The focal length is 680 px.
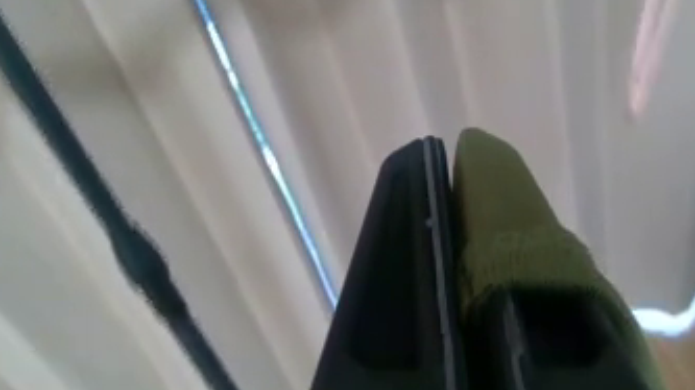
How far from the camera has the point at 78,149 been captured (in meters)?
0.475

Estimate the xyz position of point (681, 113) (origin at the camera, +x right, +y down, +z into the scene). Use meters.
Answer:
(0.476, -0.117, 0.935)

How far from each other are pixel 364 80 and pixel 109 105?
0.288m

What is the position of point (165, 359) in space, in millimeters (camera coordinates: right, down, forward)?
(-265, 242, 1023)

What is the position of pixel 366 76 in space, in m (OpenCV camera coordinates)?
(0.023, -0.142, 0.808)

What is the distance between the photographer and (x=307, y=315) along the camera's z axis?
3.338 feet

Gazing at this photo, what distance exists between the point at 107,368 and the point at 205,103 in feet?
1.532

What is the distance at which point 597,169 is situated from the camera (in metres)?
0.980

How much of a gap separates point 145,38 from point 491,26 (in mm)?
392

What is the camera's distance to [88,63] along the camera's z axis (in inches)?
29.21

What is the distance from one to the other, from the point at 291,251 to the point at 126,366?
0.323 m

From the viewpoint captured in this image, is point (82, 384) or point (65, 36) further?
point (82, 384)

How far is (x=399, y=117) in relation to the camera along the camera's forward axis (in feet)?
2.744

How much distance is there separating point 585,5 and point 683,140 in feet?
0.995

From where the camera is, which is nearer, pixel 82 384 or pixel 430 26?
pixel 430 26

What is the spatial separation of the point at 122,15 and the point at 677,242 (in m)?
0.922

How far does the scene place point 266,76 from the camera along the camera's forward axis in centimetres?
74.5

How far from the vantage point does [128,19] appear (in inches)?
28.17

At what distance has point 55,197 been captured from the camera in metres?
0.805

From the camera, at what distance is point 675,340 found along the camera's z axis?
4.044 feet
